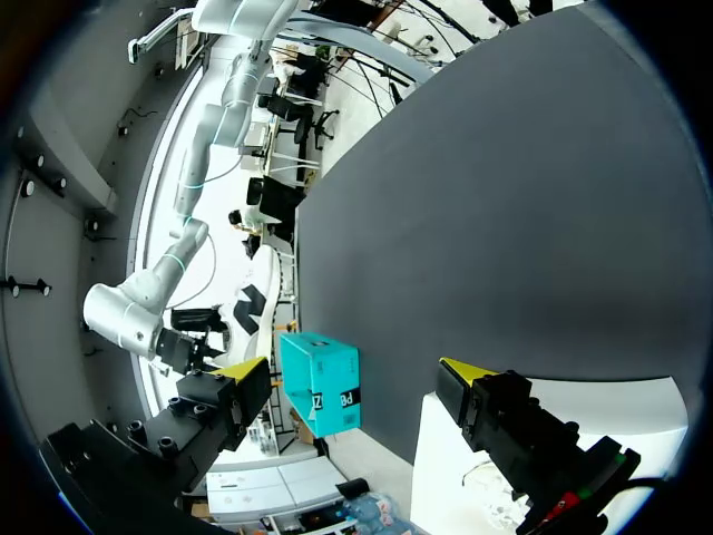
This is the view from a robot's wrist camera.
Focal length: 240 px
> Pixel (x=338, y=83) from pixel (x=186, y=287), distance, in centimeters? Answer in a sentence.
Pixel (x=338, y=83) and pixel (x=186, y=287) sit about 385.9 cm from each other.
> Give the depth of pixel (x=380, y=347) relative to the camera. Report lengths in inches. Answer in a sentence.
Seen from the camera, pixel (x=380, y=347) lies at a depth of 23.8 in.
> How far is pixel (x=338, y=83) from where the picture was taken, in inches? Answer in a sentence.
From where the picture was taken, pixel (x=338, y=83) is about 111.2 in away.
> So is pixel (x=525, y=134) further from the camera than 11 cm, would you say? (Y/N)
Y.
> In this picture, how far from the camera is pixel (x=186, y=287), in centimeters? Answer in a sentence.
From where the picture was taken, pixel (x=186, y=287) is about 274.6 cm away.
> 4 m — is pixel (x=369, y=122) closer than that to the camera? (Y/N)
Y.
